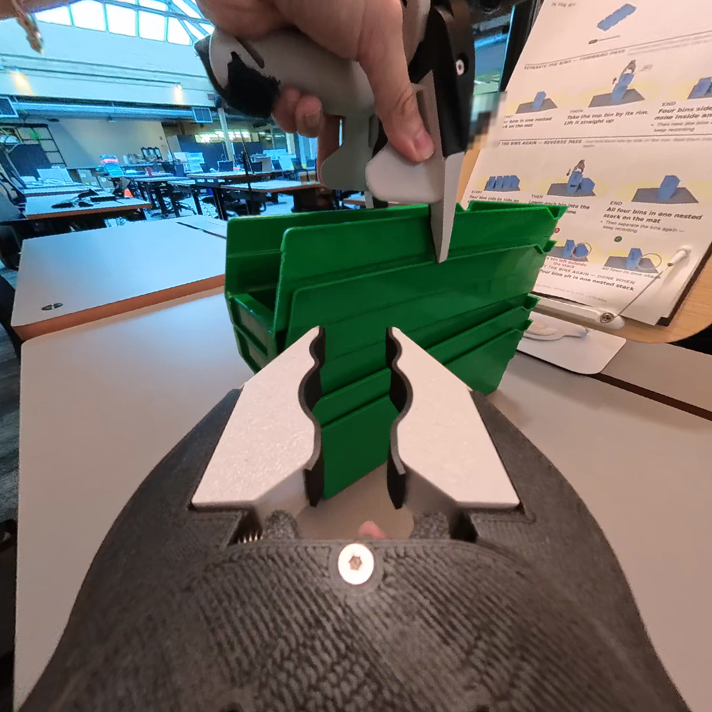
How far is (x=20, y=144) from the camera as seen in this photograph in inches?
191.11

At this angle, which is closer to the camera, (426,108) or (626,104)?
(426,108)

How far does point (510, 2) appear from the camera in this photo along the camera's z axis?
18.4 centimetres

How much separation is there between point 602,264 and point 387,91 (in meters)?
0.332

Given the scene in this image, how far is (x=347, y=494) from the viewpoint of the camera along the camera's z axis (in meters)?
0.278

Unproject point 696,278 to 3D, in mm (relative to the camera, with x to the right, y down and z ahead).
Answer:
(340, -77, 298)

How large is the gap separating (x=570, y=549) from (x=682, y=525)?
313 millimetres

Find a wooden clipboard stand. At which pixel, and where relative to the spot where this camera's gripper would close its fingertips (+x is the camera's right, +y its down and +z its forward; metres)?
[616, 193], offset (0.298, -0.172, 0.189)

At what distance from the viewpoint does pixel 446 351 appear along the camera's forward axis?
26.9 cm

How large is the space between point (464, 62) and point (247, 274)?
0.599ft

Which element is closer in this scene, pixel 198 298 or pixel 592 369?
pixel 592 369

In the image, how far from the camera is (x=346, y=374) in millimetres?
206

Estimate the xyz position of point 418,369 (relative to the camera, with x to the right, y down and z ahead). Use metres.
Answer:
(0.021, 0.005, 0.102)

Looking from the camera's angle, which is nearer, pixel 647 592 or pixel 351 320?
pixel 351 320

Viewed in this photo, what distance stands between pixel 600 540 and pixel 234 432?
8.3 centimetres

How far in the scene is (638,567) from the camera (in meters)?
0.221

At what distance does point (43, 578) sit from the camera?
228 millimetres

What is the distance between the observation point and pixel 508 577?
0.048 meters

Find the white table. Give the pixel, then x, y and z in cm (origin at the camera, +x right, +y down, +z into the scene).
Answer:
(115,404), at (-31.6, 6.4, 39.4)
